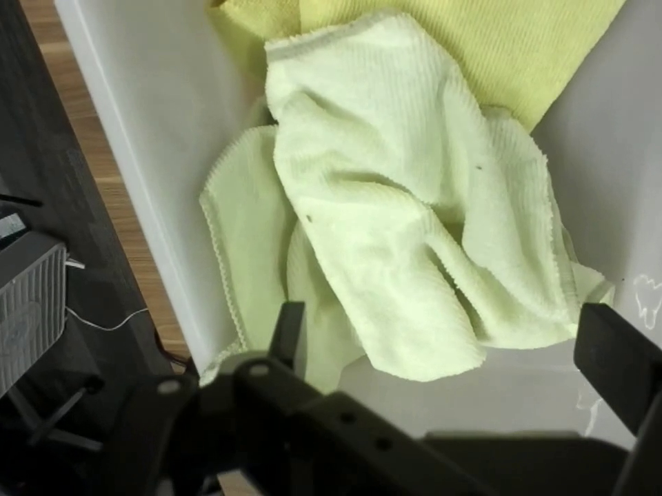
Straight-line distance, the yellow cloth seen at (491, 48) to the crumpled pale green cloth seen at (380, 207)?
Around 7.7 cm.
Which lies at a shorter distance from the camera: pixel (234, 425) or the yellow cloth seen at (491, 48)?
Pixel (234, 425).
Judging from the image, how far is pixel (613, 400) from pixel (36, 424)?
Around 266.8 cm.
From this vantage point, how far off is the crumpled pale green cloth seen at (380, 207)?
Around 21.9 cm.
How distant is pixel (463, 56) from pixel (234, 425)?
Around 16.2 cm.
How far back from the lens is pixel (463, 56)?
Around 19.9 cm.
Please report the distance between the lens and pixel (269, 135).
Around 22.7 cm.
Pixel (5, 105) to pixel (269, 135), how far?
Around 164.8 cm.
